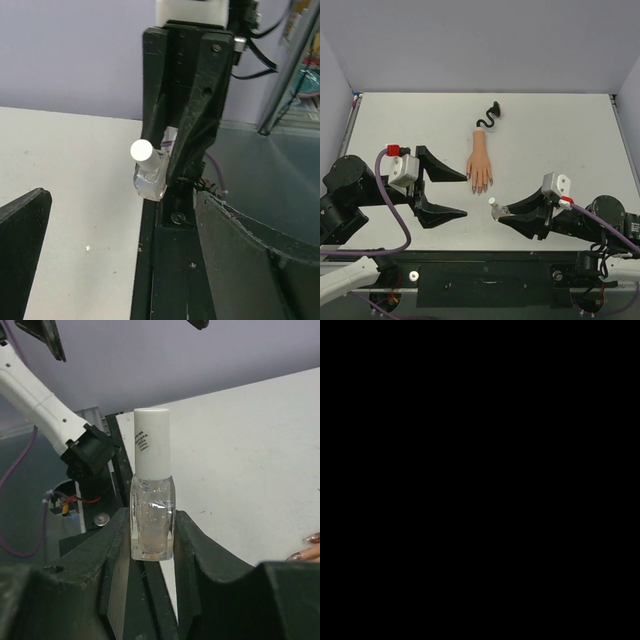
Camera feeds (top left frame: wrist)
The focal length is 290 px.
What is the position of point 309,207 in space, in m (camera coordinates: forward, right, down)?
(0.708, 0.348, 0.112)

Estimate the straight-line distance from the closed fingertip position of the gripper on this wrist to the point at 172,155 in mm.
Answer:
96

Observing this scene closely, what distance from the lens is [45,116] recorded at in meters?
0.828

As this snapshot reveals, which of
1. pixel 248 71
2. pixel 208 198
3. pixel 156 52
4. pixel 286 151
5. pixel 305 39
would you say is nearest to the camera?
pixel 208 198

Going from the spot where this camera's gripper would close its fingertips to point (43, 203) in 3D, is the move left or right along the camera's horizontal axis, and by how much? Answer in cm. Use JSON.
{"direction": "left", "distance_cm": 3.6}

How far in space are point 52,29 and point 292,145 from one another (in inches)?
28.87

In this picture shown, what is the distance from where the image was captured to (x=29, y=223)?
0.115m

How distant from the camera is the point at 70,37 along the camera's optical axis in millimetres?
744

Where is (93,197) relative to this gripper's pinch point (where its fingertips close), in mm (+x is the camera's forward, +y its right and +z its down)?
(499, -132, 67)

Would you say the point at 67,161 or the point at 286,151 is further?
the point at 286,151

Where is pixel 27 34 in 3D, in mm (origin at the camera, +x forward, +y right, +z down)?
(738, -356, -335)

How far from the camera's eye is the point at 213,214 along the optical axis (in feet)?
0.384

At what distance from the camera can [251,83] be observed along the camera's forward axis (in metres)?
0.819

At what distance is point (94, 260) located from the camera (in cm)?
54.6

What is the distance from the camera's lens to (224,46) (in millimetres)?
217

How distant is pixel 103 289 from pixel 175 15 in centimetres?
46.0

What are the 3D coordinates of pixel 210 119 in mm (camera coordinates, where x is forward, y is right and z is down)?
(263, 45, -36)

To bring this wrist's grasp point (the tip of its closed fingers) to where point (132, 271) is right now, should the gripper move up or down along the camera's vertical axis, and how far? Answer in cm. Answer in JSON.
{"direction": "down", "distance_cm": 19.2}

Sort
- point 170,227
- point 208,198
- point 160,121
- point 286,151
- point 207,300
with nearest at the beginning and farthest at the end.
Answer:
point 208,198
point 160,121
point 207,300
point 170,227
point 286,151

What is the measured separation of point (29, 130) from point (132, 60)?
34.8cm

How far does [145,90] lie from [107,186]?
0.459m

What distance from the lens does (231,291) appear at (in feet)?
0.316

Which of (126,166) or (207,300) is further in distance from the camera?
(126,166)

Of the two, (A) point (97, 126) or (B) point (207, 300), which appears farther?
(A) point (97, 126)

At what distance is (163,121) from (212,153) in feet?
1.794

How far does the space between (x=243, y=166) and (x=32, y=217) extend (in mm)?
711

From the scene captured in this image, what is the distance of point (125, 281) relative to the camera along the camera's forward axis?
0.526 metres
